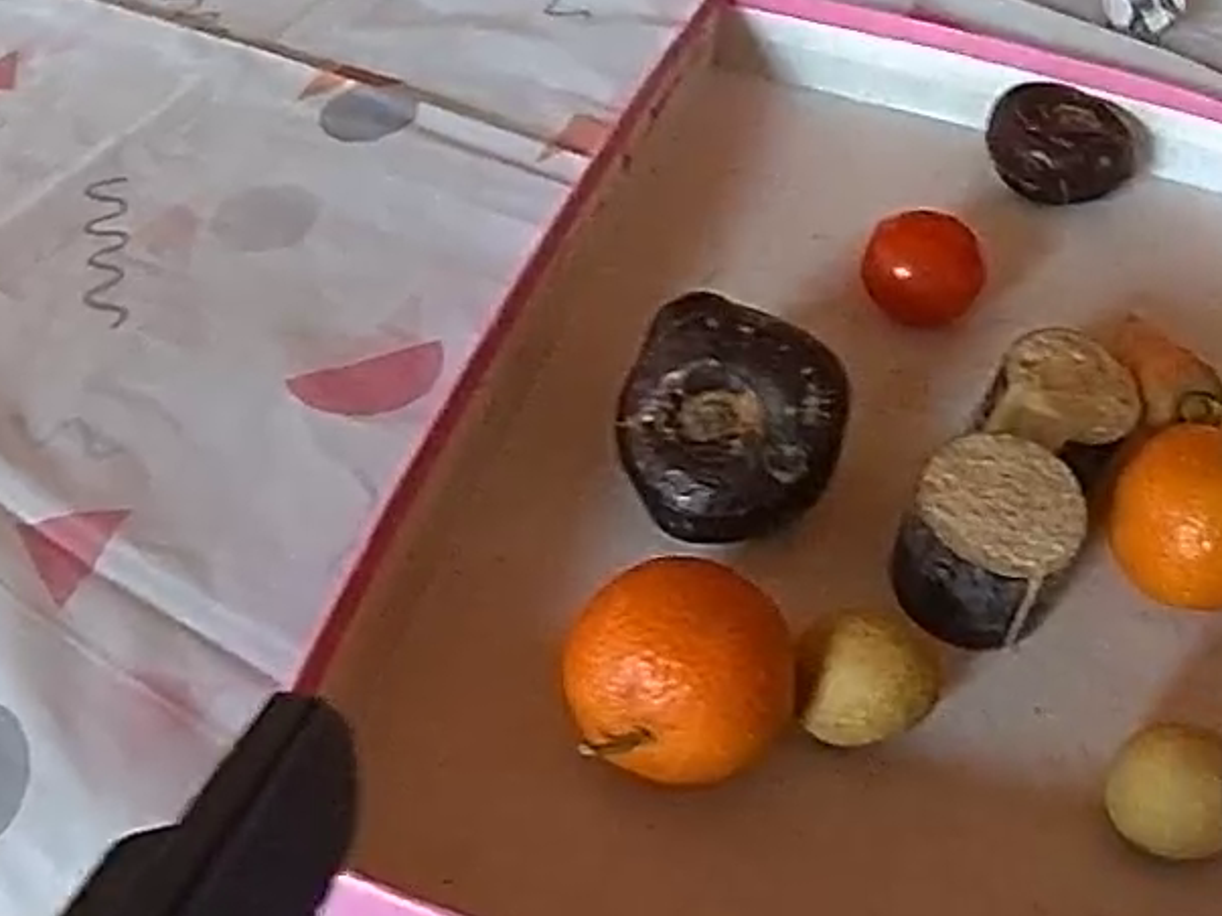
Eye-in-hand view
distance camera to the red tomato seen at <919, 272> (inches): 12
